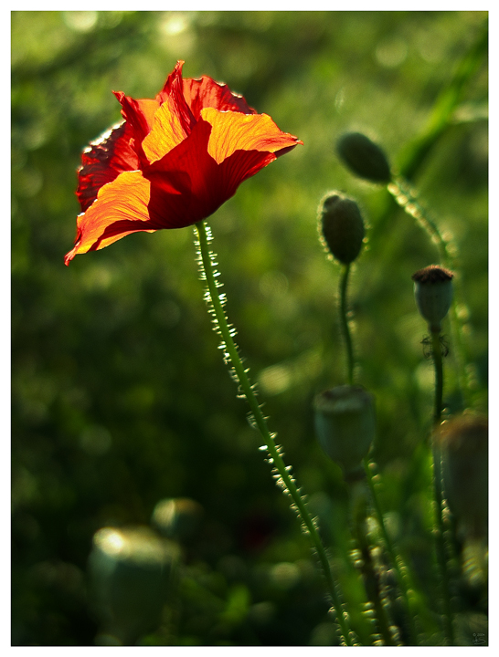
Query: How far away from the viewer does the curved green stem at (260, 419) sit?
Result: Somewhere near 0.257 m.
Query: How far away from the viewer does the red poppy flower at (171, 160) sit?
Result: Somewhere near 0.259 m.
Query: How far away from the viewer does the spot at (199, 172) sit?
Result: Somewhere near 0.267 m.
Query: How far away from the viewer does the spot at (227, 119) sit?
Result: Somewhere near 0.259 m.
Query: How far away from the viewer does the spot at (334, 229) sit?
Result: Somewhere near 0.293 m.
